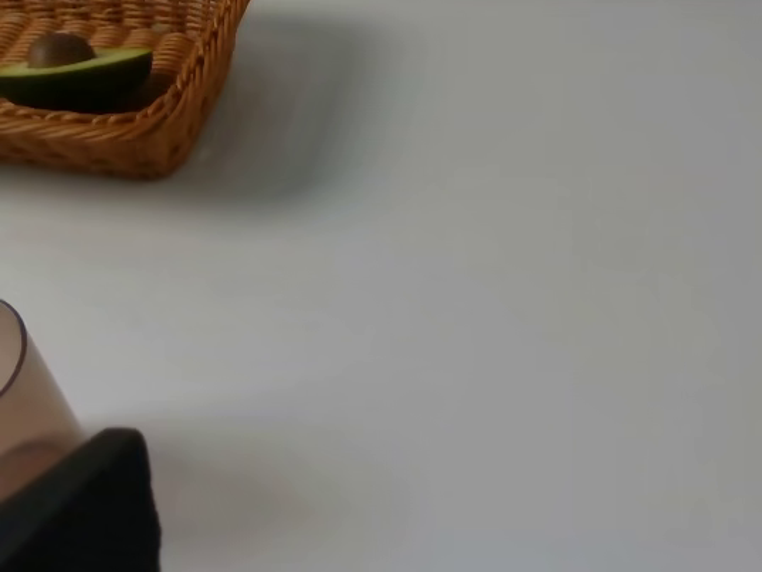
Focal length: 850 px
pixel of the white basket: Not in this picture
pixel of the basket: (170, 104)
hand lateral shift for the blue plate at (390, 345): No blue plate in this image
